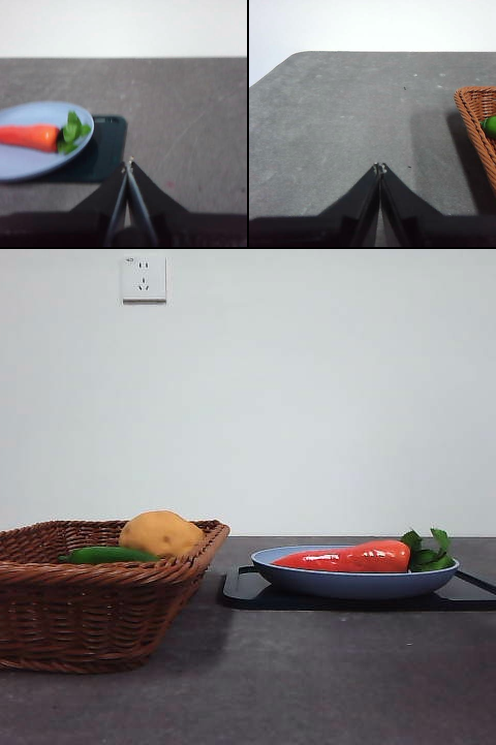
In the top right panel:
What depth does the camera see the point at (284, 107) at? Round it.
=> 0.44 metres
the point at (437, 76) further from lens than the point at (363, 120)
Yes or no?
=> Yes
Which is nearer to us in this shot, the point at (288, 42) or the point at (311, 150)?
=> The point at (311, 150)
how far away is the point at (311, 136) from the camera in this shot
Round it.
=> 0.36 metres
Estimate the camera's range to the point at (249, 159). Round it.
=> 0.32 metres
